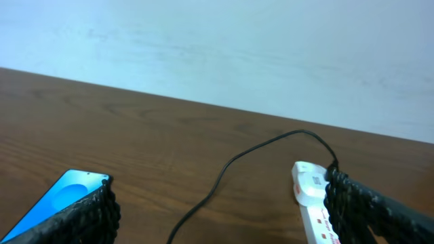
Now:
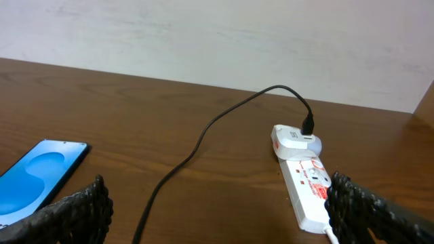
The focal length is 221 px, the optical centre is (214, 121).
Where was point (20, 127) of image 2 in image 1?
[49, 152]
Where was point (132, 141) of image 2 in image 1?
[152, 173]
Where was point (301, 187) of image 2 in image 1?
[322, 241]
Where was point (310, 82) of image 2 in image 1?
[335, 110]
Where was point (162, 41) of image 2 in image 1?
[185, 63]
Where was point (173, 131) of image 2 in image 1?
[192, 162]
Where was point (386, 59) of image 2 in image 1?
[421, 90]
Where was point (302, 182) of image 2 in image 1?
[323, 236]
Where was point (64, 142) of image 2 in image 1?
[88, 173]
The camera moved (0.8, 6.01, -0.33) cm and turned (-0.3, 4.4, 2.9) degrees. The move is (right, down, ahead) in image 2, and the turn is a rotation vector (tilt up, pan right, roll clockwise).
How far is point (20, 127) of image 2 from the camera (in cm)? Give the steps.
Match in image 1: (49, 152)
Lens distortion: small
With the camera's turn undone = (49, 152) rotated by (0.3, -4.4, -2.9) degrees = (23, 162)
Shift in y = 162 − 127 = 35 px
Pixels from centre = 162 − 121 = 41 px
Depth = (focal length × move down − pixels from centre × move ahead) / shift = (221 × 6.01 − 41 × (-0.33)) / 35 = (1328.21 − (-13.53)) / 35 = 1341.74 / 35 = 38.3 cm
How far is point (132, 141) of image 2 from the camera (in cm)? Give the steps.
Match in image 1: (152, 173)
Lens distortion: small
With the camera's turn undone = (152, 173) rotated by (0.3, -4.4, -2.9) degrees = (136, 177)
Shift in y = 177 − 141 = 36 px
Pixels from centre = 177 − 121 = 56 px
Depth = (focal length × move down − pixels from centre × move ahead) / shift = (221 × 6.01 − 56 × (-0.33)) / 36 = (1328.21 − (-18.48)) / 36 = 1346.69 / 36 = 37.4 cm
